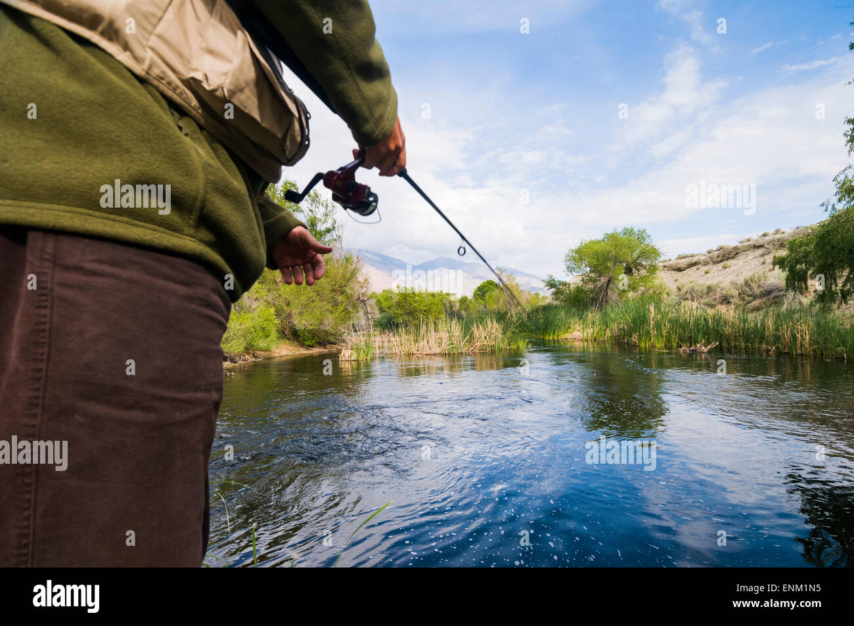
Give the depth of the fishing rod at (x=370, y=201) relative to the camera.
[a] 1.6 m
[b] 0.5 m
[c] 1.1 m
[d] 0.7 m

a

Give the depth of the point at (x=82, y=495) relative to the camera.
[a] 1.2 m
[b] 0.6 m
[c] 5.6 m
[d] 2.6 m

a

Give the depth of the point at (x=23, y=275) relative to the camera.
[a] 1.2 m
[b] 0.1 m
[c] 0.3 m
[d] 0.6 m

a

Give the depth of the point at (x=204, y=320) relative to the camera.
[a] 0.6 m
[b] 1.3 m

b

